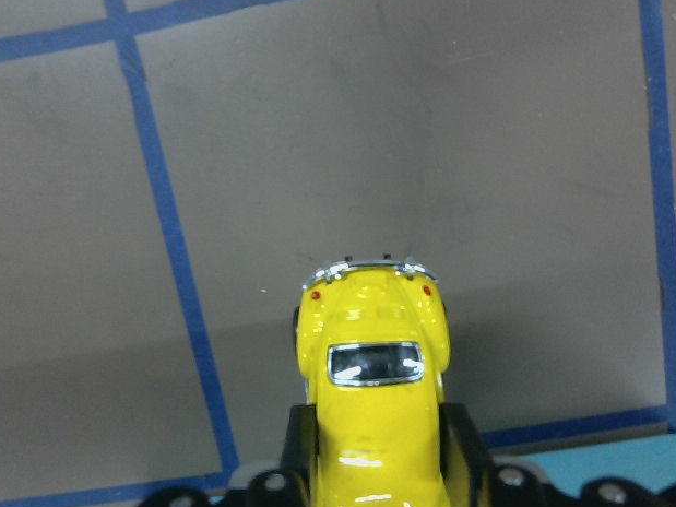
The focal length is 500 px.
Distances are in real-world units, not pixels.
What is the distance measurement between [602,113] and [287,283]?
0.17 meters

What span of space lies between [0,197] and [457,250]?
23.5 cm

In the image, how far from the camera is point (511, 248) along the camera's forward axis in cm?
25.2

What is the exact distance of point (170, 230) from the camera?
0.26 meters

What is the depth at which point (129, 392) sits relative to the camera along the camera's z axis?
0.28 metres

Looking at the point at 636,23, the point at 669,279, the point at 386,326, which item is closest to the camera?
the point at 386,326

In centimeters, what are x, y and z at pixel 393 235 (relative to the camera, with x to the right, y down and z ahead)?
(2.8, -0.9, 25.4)

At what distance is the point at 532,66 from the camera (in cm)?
23.4

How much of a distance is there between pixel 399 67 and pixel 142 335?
0.627ft

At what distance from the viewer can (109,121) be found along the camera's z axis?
0.25 metres

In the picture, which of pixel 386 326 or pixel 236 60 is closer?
pixel 386 326

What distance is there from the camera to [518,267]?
0.831 ft

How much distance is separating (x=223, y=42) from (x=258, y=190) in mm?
72

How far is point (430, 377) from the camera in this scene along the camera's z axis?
0.15 m

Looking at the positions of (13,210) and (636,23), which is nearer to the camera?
(636,23)

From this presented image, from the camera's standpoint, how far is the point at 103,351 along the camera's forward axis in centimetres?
27.5

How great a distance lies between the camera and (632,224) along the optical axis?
0.25 meters

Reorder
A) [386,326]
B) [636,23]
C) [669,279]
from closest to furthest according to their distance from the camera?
[386,326]
[636,23]
[669,279]

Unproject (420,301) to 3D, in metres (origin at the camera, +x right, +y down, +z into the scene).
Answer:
(0.028, 0.016, 0.169)

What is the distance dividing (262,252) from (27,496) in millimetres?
204

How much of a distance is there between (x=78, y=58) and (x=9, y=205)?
0.08 metres

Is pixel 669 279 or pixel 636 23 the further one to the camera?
pixel 669 279

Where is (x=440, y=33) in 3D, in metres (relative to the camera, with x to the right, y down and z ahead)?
(0.048, -0.103, 0.233)
